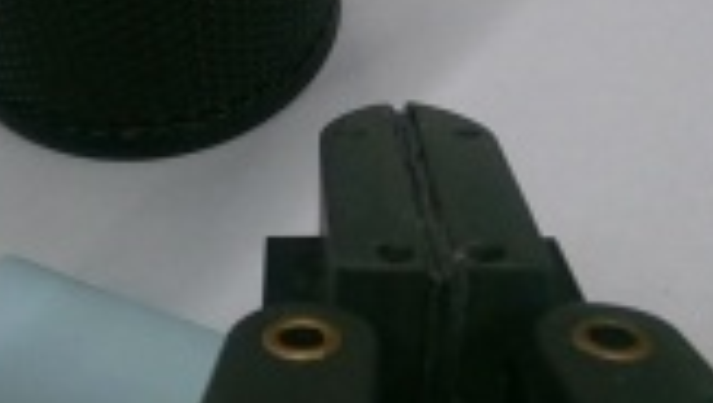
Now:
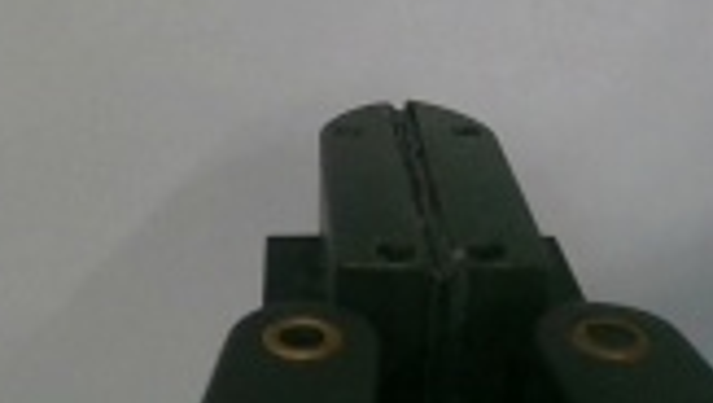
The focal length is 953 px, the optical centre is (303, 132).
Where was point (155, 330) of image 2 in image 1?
out of view
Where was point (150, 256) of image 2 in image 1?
out of view
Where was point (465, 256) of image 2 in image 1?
on the gripper
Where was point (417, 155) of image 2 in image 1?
on the gripper
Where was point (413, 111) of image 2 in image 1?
on the gripper
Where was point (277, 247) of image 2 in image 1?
on the gripper
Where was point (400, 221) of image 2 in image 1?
on the gripper
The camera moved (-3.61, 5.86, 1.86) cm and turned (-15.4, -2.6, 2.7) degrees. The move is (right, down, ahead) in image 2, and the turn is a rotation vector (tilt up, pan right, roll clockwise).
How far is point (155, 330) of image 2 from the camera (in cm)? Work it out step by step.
Match in image 1: out of view, so can't triangulate
Depth ≈ 11.0 cm
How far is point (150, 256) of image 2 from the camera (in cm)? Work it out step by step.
Match in image 1: out of view, so can't triangulate
Depth ≈ 11.4 cm
